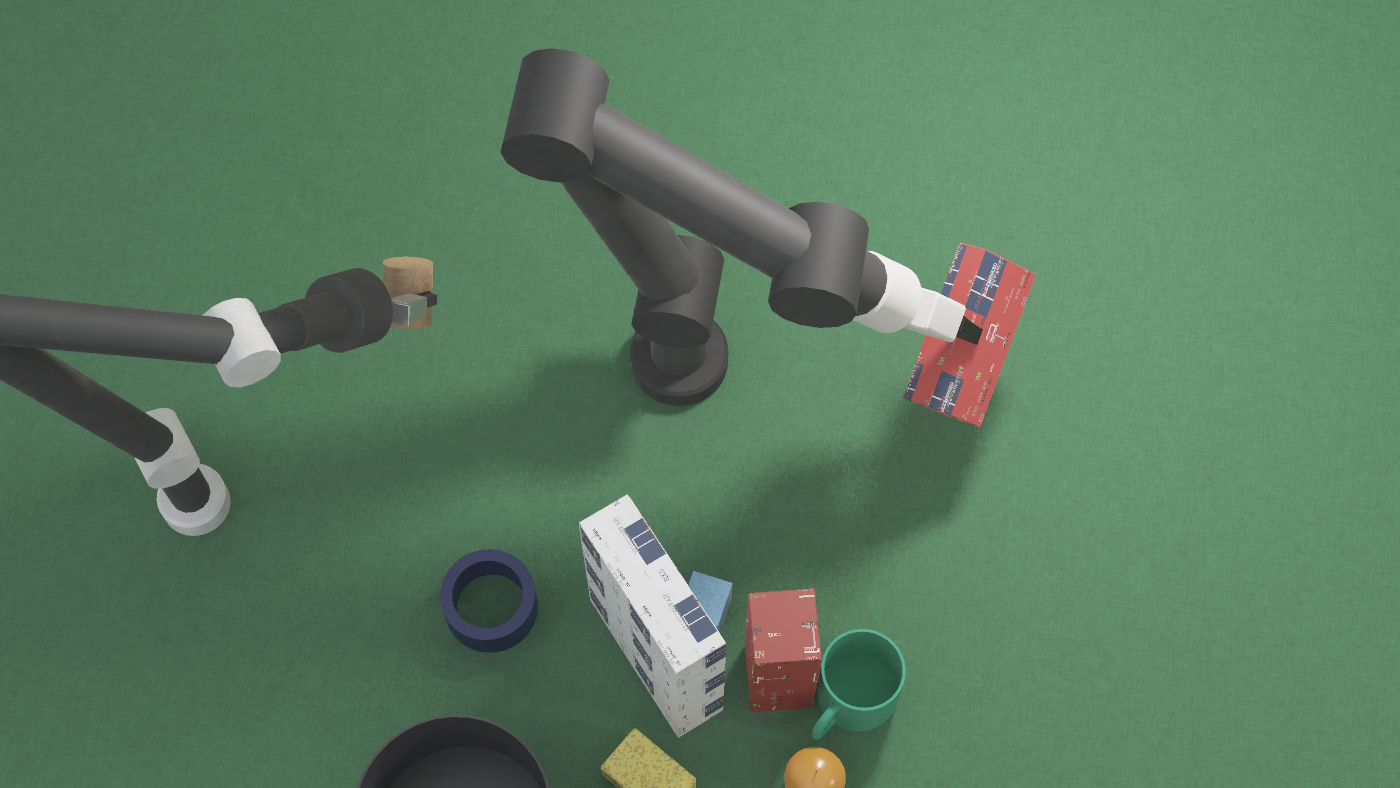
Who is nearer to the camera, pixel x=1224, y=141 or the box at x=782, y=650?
the box at x=782, y=650
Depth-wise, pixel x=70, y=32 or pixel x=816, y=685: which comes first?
pixel x=816, y=685
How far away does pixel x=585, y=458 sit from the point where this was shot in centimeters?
approximately 237 centimeters
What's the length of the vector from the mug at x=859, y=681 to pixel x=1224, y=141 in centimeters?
approximately 82 centimeters
